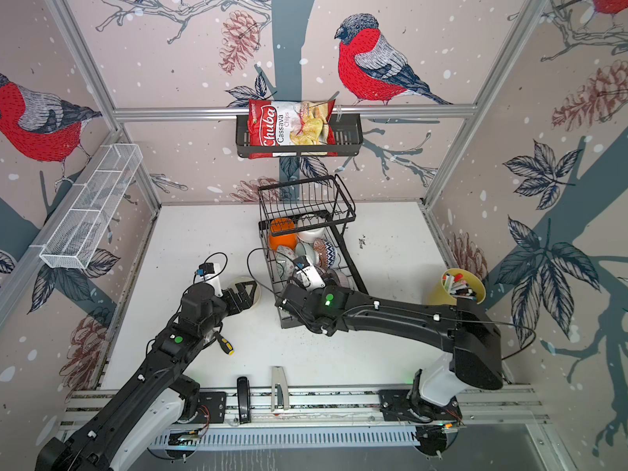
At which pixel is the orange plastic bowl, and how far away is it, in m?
(282, 231), 0.817 m
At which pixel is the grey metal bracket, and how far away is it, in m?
(278, 375), 0.778 m
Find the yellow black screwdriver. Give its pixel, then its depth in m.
(225, 345), 0.830 m
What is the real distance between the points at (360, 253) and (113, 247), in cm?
88.5
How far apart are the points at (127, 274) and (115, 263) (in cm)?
9.9
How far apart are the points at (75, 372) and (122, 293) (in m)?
0.28
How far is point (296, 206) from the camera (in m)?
0.95
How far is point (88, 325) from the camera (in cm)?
84.8
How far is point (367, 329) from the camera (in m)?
0.52
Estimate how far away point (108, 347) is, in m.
0.90
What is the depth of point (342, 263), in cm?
101.0
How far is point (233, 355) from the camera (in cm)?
83.7
